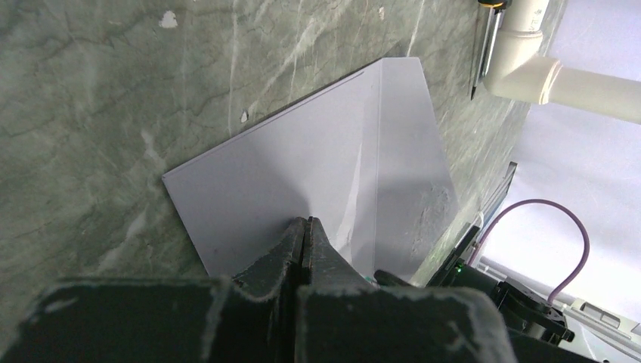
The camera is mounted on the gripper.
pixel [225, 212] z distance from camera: 115 mm
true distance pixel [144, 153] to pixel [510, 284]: 487 mm
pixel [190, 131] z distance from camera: 94 mm
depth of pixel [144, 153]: 87 mm
